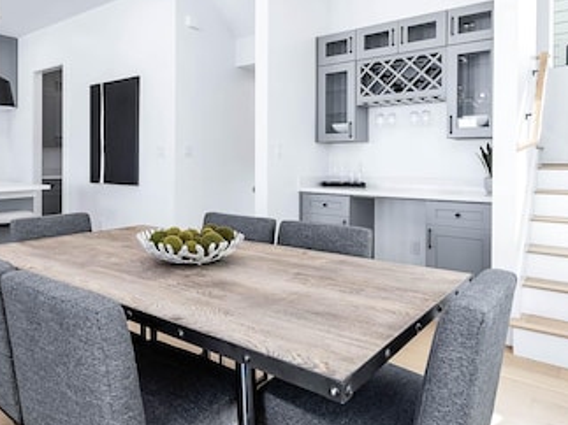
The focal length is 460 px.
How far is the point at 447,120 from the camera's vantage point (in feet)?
13.0

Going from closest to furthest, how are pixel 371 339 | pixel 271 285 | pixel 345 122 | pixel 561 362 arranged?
1. pixel 371 339
2. pixel 271 285
3. pixel 561 362
4. pixel 345 122

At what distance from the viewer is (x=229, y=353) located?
1095mm

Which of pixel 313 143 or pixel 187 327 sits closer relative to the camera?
pixel 187 327

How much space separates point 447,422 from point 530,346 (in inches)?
86.7

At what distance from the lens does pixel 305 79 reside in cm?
424

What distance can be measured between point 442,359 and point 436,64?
330 centimetres

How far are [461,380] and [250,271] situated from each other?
77cm

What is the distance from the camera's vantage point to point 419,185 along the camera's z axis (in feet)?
14.6

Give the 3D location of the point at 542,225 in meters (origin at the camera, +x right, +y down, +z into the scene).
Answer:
(1.65, 0.05, 3.47)

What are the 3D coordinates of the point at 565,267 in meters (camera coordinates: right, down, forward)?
(1.68, 0.31, 3.29)

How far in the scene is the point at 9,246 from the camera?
195 cm

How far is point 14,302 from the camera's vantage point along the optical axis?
1136 millimetres

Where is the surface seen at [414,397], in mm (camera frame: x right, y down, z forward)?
(348, 518, 1485)

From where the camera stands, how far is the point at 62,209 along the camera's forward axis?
560 cm

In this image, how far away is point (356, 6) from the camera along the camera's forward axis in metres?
4.50

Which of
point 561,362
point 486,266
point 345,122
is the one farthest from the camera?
point 345,122

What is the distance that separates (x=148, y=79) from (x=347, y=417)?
3796 millimetres

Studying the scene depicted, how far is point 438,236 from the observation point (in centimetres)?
375

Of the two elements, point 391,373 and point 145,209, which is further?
point 145,209

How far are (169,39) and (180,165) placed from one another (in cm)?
122

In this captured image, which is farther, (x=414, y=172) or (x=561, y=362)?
(x=414, y=172)

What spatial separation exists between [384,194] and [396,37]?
1.37m
